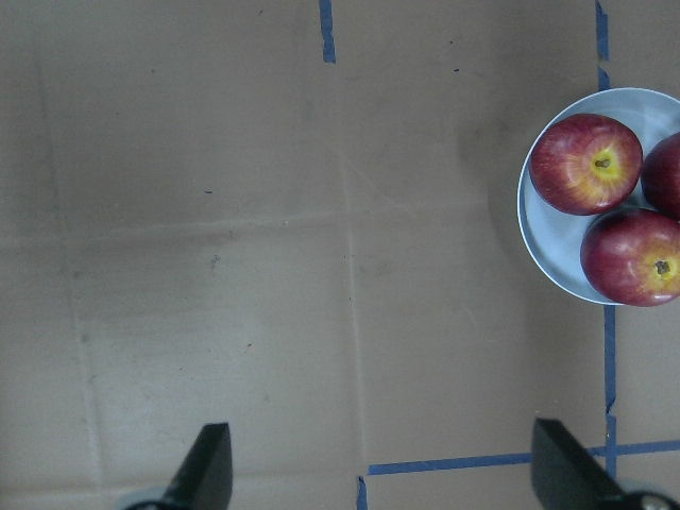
In the image from the wrist camera, what shift lines the gripper up on the dark apple @ (660, 177), in cm? Write numbers in words.
=> twenty-four centimetres to the right and ten centimetres up
Along the tool's pointing axis, how far past the tip is the plate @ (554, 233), in cm? Write numbers in words.
=> twenty-seven centimetres
how far forward along the approach axis is the dark apple @ (660, 177) relative to the finger tips
Measure in cm. Write numbers in words.
=> twenty-three centimetres
Tell me the sideways distance I'd have to cover to line up with the plate. Measure in cm. Write numbers in words.
=> seventeen centimetres to the right
